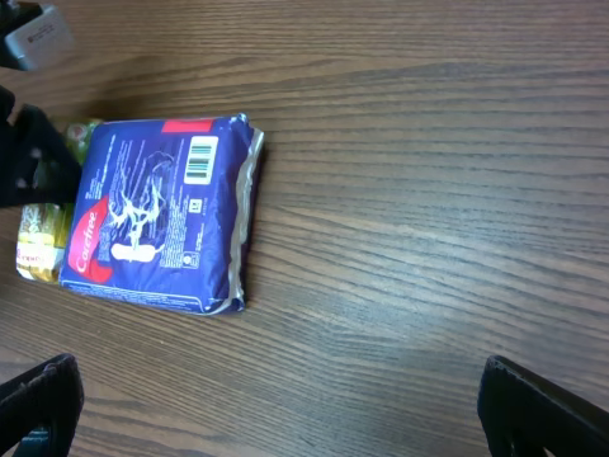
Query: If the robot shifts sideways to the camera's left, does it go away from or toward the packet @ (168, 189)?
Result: toward
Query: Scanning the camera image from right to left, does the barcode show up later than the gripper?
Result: yes
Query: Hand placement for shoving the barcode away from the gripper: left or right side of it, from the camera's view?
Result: right
